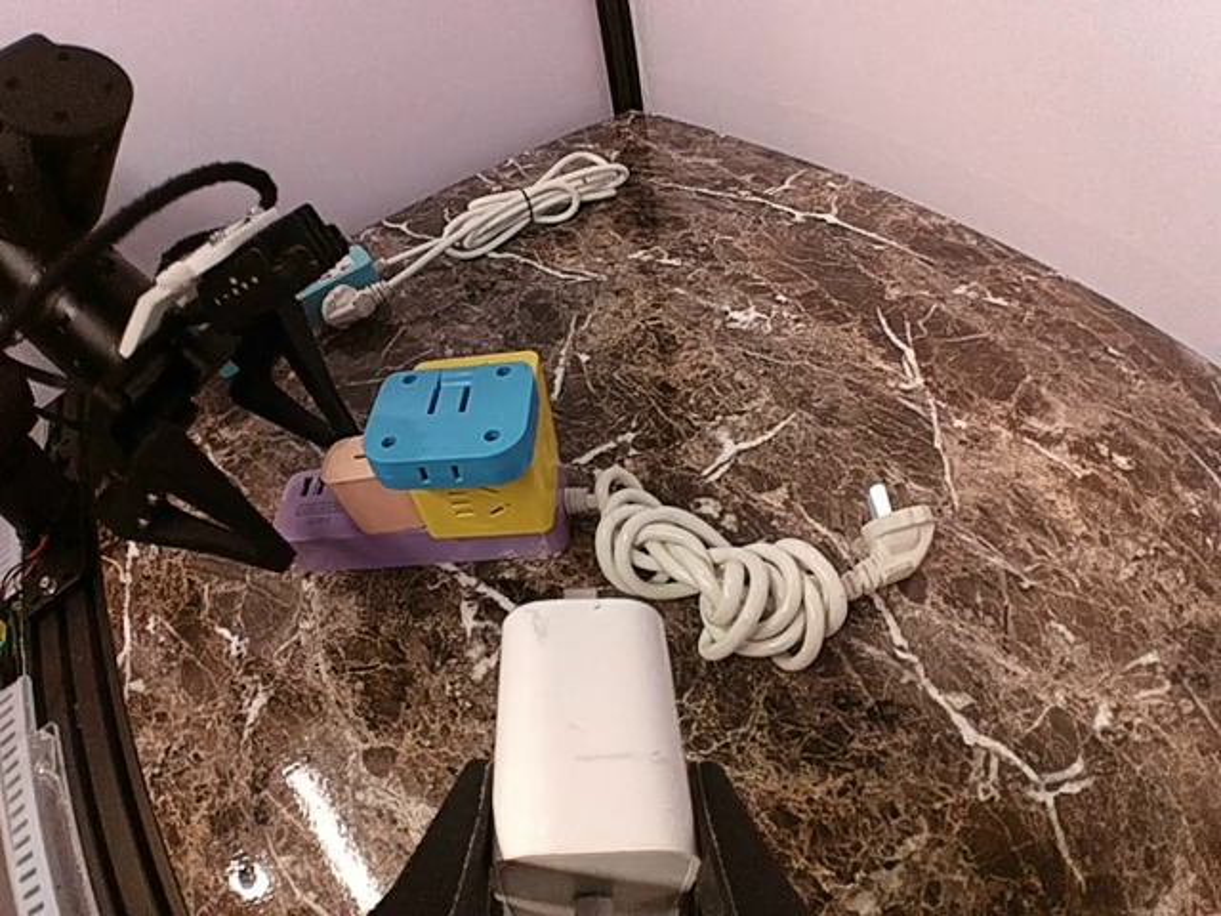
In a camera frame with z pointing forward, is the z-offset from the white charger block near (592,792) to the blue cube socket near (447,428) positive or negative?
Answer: Positive.
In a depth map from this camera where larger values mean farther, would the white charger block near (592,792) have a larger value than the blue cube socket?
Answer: No.
